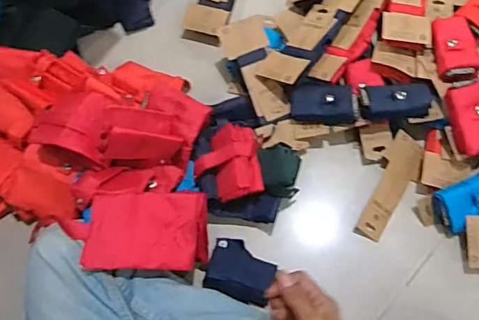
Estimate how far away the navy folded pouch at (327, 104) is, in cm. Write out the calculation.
Endpoints: (289, 100), (355, 107)
Physical size ≈ 9.5 cm
Size in pixels = √((355 - 289)² + (107 - 100)²) = 66 px
Focal length ≈ 470 px
Depth = focal length × physical size / size in pixels = 470 × 9.5 / 66 = 67.7 cm
